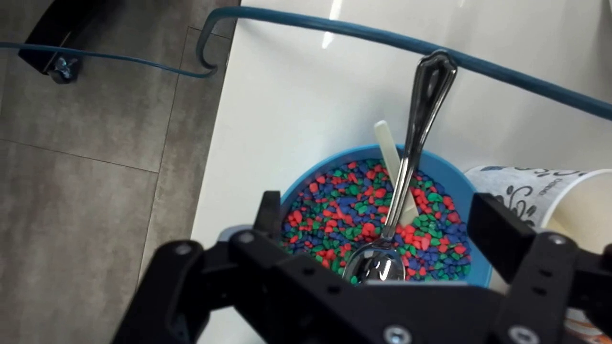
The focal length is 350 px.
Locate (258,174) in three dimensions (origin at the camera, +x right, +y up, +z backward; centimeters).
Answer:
(-4.2, -0.1, -29.5)

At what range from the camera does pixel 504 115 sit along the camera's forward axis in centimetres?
31.6

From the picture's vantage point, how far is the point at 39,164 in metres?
1.043

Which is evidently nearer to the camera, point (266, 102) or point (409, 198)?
point (409, 198)

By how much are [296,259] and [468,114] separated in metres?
0.270

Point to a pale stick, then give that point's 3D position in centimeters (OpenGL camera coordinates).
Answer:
(391,157), at (5.7, 1.1, -23.8)

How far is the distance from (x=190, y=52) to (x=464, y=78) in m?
0.937

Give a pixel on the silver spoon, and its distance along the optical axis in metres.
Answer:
(406,177), 0.243 metres

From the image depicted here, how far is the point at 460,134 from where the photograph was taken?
0.314 meters

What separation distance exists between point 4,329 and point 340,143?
4.497 ft

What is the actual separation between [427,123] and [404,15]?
0.115 meters

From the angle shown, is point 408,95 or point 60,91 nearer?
point 408,95

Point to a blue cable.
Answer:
(506, 76)

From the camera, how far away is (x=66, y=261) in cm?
109.8

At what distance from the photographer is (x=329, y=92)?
0.292 m

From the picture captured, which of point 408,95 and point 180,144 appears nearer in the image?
point 408,95

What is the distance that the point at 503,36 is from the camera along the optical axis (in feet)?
0.998

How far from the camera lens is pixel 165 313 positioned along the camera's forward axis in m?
0.083

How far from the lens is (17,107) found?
1.010 m

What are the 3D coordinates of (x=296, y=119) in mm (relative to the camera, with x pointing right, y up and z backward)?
(-10, 45, -292)
